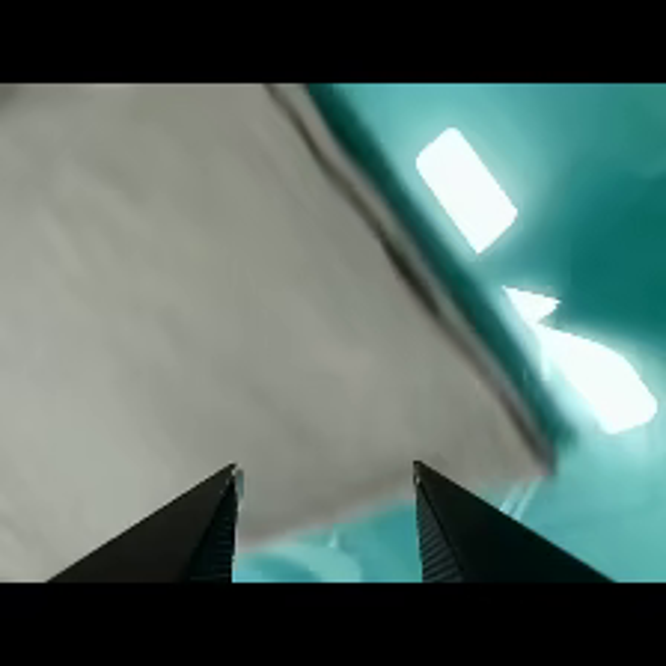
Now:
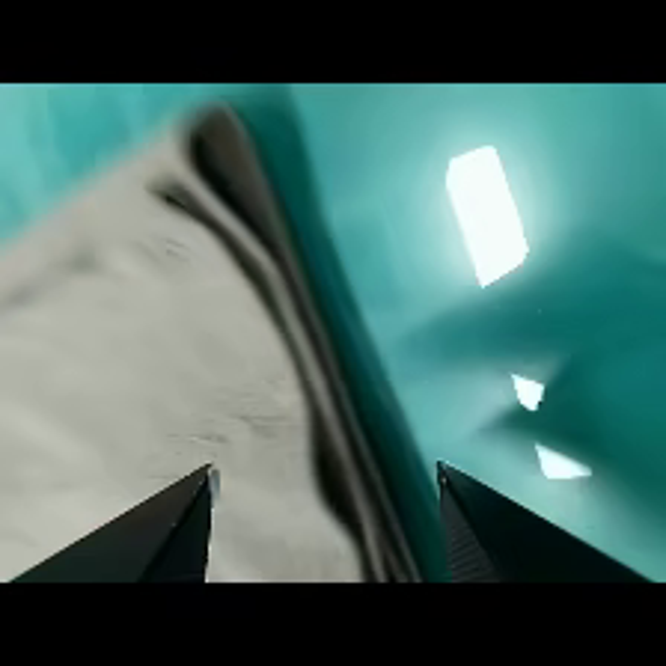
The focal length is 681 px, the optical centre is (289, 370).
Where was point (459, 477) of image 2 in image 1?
on the gripper
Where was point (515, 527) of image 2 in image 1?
on the gripper
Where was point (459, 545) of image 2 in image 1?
on the gripper
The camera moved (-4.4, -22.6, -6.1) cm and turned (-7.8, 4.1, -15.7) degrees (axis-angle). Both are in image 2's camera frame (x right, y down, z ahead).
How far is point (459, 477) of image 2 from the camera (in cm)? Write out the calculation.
Same point in image 1: it moves with the camera, so can't triangulate
Depth ~ 14.8 cm
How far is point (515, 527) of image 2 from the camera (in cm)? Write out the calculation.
Same point in image 1: it moves with the camera, so can't triangulate
Depth ~ 12.2 cm
